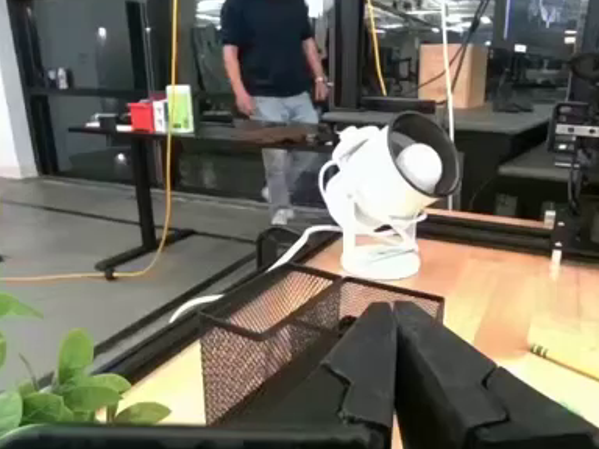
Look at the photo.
> Based on this photo, what's the distance between point x=312, y=354 and point x=55, y=3? Give it in feet. No need to be exact. Reply in plain English.
Somewhere around 15 feet.
> For this image, determine the depth of point x=55, y=3. Give it in feet. No need to be exact. Reply in plain English.
Roughly 14 feet from the viewpoint.
> Does point x=250, y=206 lie beyond 8 feet of the camera? (Y/N)
Y
> nearer the camera? point x=312, y=354 or point x=216, y=435
Reply in plain English.
I'd say point x=216, y=435.
> What's the camera depth reading for point x=74, y=91? Give it in feet. No need to be exact. Reply in plain English.
It's about 14 feet away.
> Work out how far point x=75, y=25 is from the camera's viewpoint. Give it in feet. No need to be exact. Reply in plain English.
It's 14 feet away.
> What is the Euclidean distance between point x=250, y=206 and point x=216, y=435? Give it in feet. No need to be exact. Reply in plain English.
~13 feet
> Give me the depth of point x=247, y=250. Give it in feet. No need to be exact. Reply in plain English.
Around 10 feet.
